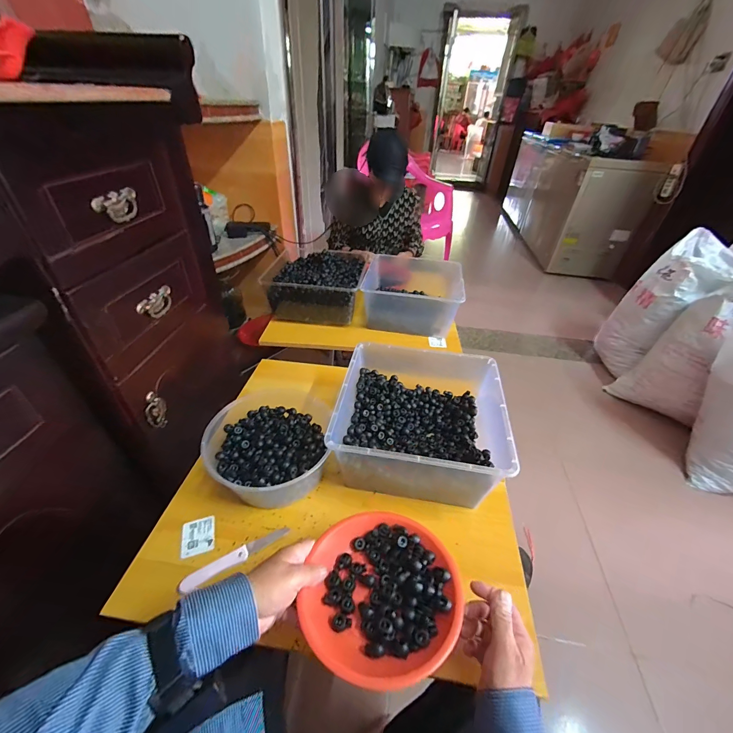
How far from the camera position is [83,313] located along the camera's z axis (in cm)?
50.5

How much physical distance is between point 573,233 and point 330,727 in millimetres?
2827

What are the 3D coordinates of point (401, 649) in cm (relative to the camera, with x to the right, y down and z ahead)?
(3.8, 30.6, 36.5)

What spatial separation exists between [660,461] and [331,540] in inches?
55.40

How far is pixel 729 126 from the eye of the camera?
1514 mm

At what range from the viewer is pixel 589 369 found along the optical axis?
1550 millimetres

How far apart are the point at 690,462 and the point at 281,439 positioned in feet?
4.666

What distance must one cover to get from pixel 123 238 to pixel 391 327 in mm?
681

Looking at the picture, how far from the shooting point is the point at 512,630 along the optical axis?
0.381 metres

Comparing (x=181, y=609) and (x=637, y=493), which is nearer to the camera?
(x=181, y=609)

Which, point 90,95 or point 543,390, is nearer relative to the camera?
point 90,95

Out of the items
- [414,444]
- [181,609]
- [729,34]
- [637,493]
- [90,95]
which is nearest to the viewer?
[181,609]

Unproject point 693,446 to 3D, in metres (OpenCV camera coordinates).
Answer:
(1.147, 0.281, 1.185)

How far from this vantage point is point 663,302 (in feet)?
4.366

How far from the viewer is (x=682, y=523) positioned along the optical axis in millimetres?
1120

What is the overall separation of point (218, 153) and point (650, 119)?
2.386 m

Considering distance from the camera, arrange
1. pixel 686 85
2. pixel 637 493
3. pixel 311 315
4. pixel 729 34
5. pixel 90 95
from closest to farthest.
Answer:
pixel 90 95, pixel 311 315, pixel 637 493, pixel 729 34, pixel 686 85

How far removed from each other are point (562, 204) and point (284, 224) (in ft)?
6.260

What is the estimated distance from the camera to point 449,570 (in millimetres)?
428

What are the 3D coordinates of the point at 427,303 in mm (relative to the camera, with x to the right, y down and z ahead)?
(178, -184, 986)

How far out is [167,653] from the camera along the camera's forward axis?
0.319 meters

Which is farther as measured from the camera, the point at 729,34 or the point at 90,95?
the point at 729,34

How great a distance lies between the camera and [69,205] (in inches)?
18.09
